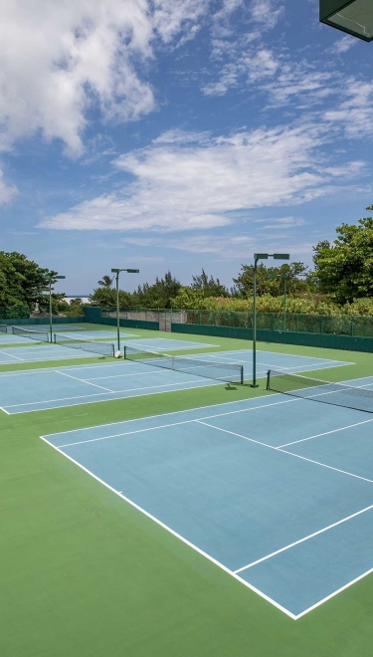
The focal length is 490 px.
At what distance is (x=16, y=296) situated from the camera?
196ft

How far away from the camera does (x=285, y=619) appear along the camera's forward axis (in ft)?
16.1

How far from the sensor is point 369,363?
2358 cm

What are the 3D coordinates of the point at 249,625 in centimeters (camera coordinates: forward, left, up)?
(481, -62, -294)

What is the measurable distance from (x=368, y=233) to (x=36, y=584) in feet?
111

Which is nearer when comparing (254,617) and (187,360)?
(254,617)

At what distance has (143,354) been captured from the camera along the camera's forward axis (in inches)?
1054

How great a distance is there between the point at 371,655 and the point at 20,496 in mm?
5774

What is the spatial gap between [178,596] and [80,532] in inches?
81.3

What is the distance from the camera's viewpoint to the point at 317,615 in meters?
4.98

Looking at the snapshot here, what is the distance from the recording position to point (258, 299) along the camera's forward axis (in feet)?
131

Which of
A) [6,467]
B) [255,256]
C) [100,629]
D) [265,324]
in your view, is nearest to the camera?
[100,629]

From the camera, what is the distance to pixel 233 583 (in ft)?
18.2

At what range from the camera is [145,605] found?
513 cm

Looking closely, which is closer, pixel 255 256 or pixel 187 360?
pixel 255 256

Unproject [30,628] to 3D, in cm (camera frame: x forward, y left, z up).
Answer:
(479, 154, -296)

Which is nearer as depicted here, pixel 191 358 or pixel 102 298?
pixel 191 358

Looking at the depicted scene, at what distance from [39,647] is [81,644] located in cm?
38

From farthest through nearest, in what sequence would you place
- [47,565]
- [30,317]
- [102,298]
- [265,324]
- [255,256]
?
[102,298], [30,317], [265,324], [255,256], [47,565]

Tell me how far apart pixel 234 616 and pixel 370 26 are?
16.8 feet

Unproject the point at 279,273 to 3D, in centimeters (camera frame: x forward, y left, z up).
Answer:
(5638, -1073, 640)

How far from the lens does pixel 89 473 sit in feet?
29.7

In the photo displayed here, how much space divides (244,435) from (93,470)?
386 centimetres
